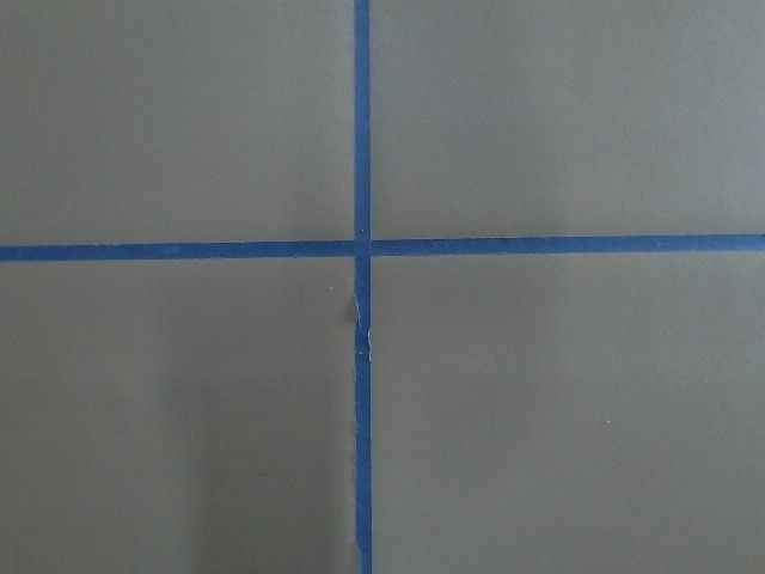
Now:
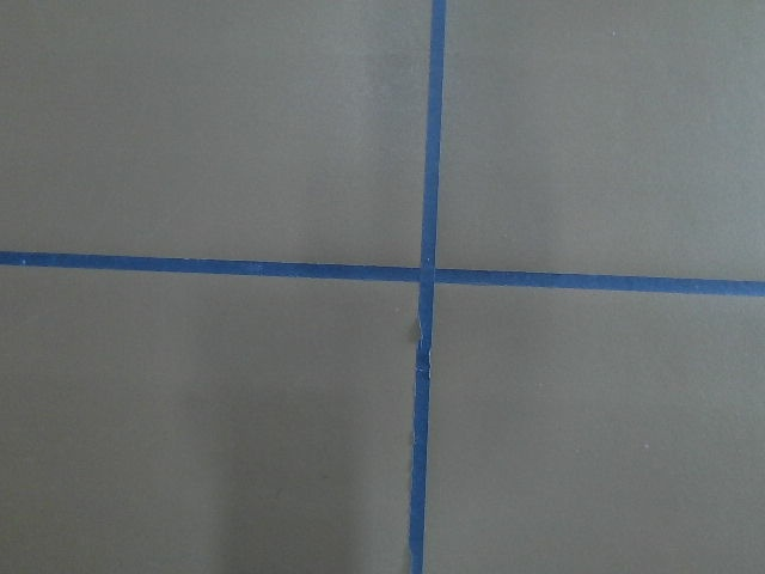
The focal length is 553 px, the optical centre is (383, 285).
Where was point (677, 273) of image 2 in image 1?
[636, 230]
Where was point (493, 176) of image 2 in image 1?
[430, 133]
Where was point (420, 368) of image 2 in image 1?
[359, 351]
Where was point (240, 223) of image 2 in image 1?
[153, 201]
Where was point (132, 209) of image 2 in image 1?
[32, 193]
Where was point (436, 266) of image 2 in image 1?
[372, 237]
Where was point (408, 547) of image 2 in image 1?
[355, 543]
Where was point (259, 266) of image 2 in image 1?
[177, 247]
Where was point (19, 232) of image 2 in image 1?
out of view
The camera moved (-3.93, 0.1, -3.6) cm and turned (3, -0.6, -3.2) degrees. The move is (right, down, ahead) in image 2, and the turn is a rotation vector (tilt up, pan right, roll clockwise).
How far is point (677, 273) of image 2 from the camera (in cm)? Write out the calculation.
In image 1: (636, 230)
Lens distortion: small
Corrected for the turn = (636, 230) rotated by (-3, 0.6, 3.2) degrees = (644, 273)
Parallax in x = 644 - 677 = -33 px
Pixels from centre = 644 - 383 = 261 px
Depth = (focal length · move right - pixels from centre · move ahead) / parallax = (553 · (-3.93) - 261 · (-3.6)) / (-33) = (-2173.29 - (-939.6)) / (-33) = -1233.69 / (-33) = 37.4 cm
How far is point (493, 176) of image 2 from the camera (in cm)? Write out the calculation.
In image 1: (430, 133)
Lens distortion: small
Corrected for the turn = (430, 133) rotated by (-3, 0.6, 3.2) degrees = (443, 167)
Parallax in x = 443 - 493 = -50 px
Pixels from centre = 443 - 383 = 60 px
Depth = (focal length · move right - pixels from centre · move ahead) / parallax = (553 · (-3.93) - 60 · (-3.6)) / (-50) = (-2173.29 - (-216)) / (-50) = -1957.29 / (-50) = 39.1 cm
